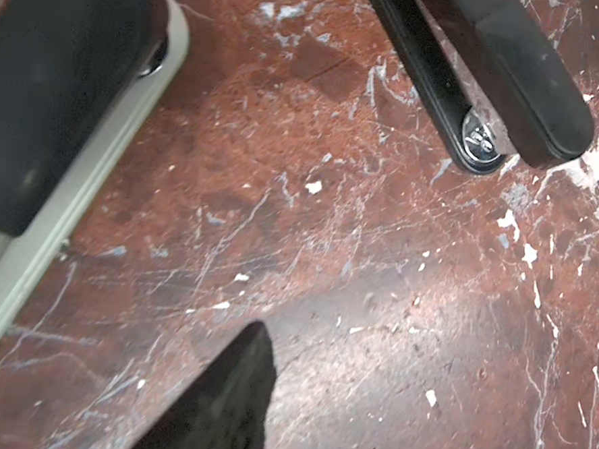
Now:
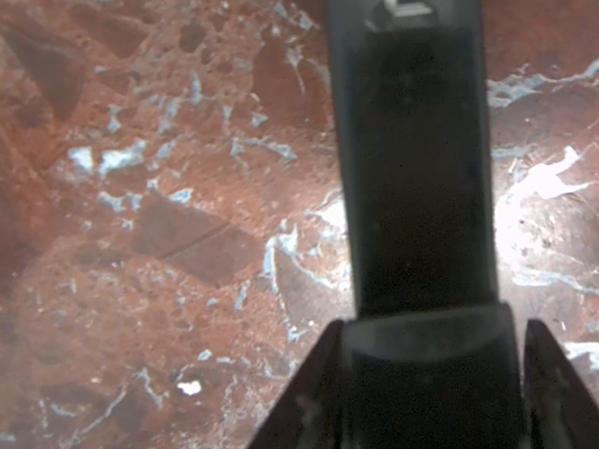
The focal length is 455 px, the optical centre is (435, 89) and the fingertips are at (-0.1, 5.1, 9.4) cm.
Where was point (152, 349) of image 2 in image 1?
[292, 154]
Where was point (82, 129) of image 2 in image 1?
out of view
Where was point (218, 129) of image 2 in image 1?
out of view
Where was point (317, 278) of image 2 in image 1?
[395, 96]
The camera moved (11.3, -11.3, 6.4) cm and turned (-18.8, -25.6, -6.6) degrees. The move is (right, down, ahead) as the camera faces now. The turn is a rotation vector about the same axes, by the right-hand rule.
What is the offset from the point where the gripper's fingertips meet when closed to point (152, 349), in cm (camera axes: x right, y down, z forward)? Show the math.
Same point in image 1: (292, 154)
Lens distortion: small
Corrected for the turn = (292, 154) rotated by (18.8, 25.6, 6.6) degrees = (504, -3)
Parallax in x = 504 - 152 = 352 px
Pixels from centre = 504 - 435 = 69 px
Depth = (focal length * move right - pixels from centre * move ahead) / parallax = (455 * 11.3 - 69 * 6.4) / 352 = (5141.5 - 441.6) / 352 = 4699.9 / 352 = 13.4 cm
Right of the camera ~ -8.4 cm
Down from the camera ~ 7.2 cm
Offset = (right, down, depth) - fingertips = (-8.4, 7.2, 13.4) - (-0.1, 5.1, 9.4) = (-8.3, 2.1, 4.0) cm
Is that point where the fingertips would close? no
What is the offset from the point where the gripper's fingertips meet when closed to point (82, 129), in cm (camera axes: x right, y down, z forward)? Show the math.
Same point in image 1: out of view, so can't triangulate
Depth ~ 11.4 cm
Right of the camera = (x - centre x) * depth / focal length = (82 - 435) * 11.4 / 455 = -8.8 cm
Down from the camera = (y - centre y) * depth / focal length = (129 - 89) * 11.4 / 455 = 1.0 cm
Offset = (right, down, depth) - fingertips = (-8.8, 1.0, 11.4) - (-0.1, 5.1, 9.4) = (-8.7, -4.1, 2.0) cm
Is that point where the fingertips would close? no
